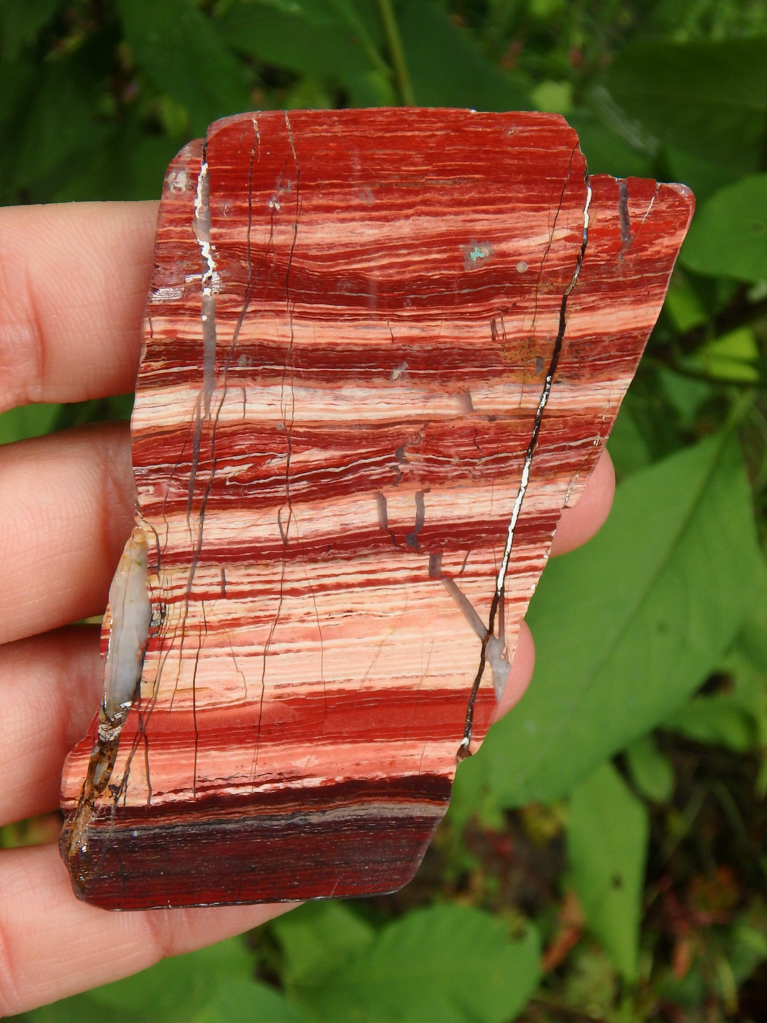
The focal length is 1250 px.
To grasp the red jasper specimen, the gripper must open about 4.0 cm.
The real-world length of the green leaf located at [608, 862] comes to approximately 3.2 cm.
For the green leaf located at [608, 862] versus the red jasper specimen, the deeper object is the green leaf.
